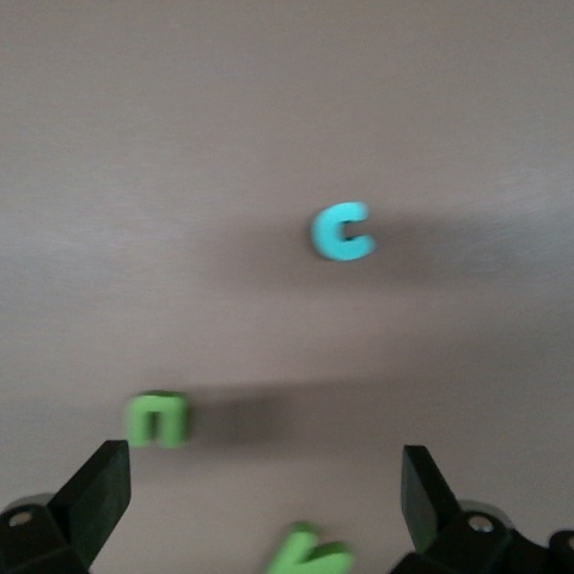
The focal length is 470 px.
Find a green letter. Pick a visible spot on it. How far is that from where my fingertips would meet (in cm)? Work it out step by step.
Where the fingertips would meet: at (266, 467), depth ≈ 16.4 cm
Green letter: at (158, 420), depth ≈ 21.3 cm
Ahead = object depth - fingertip depth = 21.3 - 16.4 = 4.9 cm
Right of the fingertips ≈ -5.3 cm
Down from the fingertips ≈ -0.3 cm
Total distance = sqrt(ahead^2 + right^2 + down^2) = sqrt(4.9^2 + (-5.3)^2 + (-0.3)^2) = 7.2 cm
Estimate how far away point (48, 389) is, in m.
0.209
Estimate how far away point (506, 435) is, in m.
0.222
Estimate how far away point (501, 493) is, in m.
0.225
